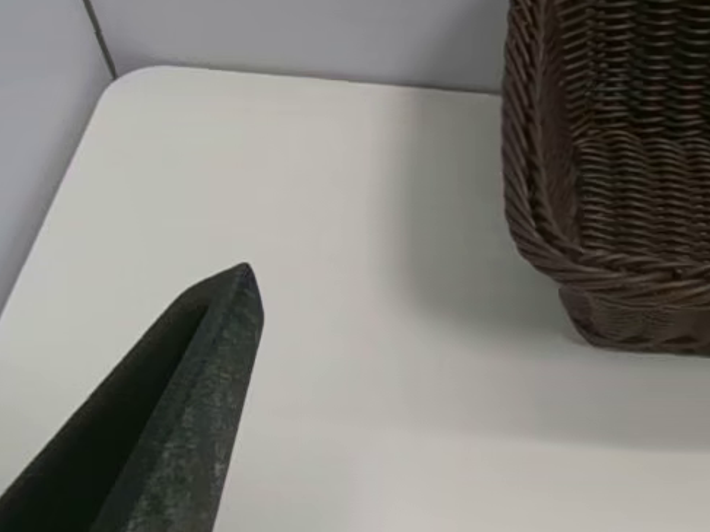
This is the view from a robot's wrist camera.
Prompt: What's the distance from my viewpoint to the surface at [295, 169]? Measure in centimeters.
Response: Roughly 50.2 centimeters

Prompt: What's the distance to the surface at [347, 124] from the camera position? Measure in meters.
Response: Roughly 0.520 meters

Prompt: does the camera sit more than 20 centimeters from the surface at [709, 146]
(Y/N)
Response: Y

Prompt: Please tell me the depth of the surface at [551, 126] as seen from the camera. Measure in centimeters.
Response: Roughly 41.3 centimeters

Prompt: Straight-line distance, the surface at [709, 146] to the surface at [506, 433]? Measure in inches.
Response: Roughly 7.8 inches

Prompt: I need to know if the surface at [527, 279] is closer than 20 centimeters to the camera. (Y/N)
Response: N

